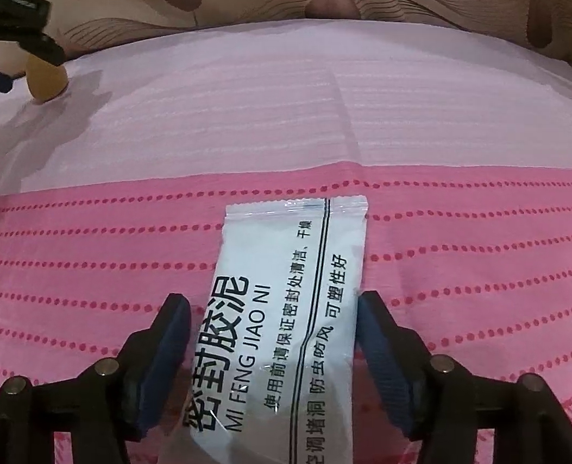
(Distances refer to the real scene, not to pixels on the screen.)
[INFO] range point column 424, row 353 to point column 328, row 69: 21 cm
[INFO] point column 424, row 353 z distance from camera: 8 cm
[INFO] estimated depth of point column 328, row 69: 23 cm
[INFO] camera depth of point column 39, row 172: 18 cm
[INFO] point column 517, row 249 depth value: 13 cm
